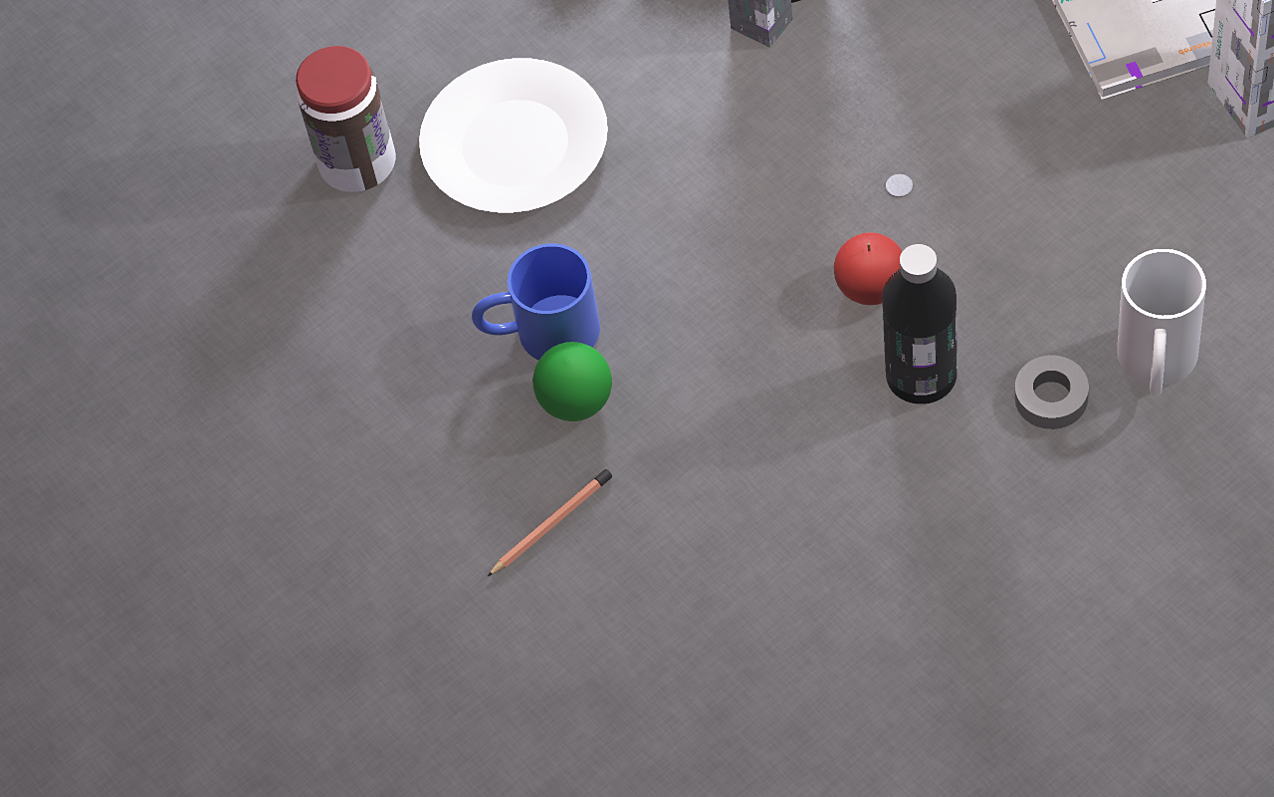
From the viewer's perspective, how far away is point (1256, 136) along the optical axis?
9.378 feet

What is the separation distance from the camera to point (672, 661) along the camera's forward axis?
2642mm

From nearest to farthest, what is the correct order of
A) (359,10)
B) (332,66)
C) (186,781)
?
(186,781) < (332,66) < (359,10)

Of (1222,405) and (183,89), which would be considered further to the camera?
(183,89)

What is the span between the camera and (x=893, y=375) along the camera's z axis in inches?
107.43

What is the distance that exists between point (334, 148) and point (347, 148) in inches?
0.46

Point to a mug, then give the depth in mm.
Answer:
[1161, 318], 2644 mm

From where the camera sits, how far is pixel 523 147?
114.98 inches

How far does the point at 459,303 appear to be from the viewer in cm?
284.4

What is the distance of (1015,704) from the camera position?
2593 millimetres

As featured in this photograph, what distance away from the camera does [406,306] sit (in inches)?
112.10

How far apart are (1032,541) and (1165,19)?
0.547m

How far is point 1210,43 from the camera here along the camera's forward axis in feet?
9.501

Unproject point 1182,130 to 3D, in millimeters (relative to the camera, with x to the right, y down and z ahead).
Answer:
(490, -241, 2869)

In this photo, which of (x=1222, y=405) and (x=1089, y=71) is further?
(x=1089, y=71)

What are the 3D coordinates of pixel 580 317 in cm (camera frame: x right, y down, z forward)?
(-4.8, -7.0, 275.5)

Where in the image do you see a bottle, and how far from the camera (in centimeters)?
[920, 328], 264.3 centimeters

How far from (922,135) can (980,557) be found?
43.5cm

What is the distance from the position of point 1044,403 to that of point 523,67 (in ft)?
1.962
